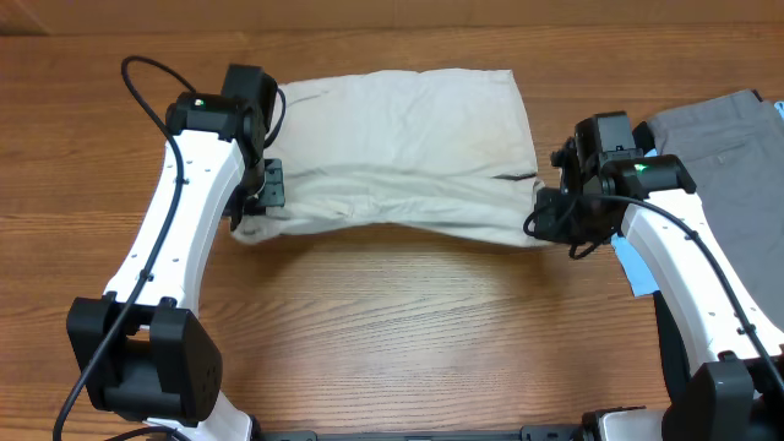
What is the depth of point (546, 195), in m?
0.732
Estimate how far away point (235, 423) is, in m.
0.646
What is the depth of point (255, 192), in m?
0.686
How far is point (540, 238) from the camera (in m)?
0.731
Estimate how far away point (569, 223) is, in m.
0.707
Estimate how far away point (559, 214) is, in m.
0.723
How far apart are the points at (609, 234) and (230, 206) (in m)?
0.493
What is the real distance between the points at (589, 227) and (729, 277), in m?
0.215
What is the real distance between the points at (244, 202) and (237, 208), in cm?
1.4
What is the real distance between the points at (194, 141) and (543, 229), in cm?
43.7
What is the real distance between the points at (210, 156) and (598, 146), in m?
0.423
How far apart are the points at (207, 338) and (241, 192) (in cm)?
24.1
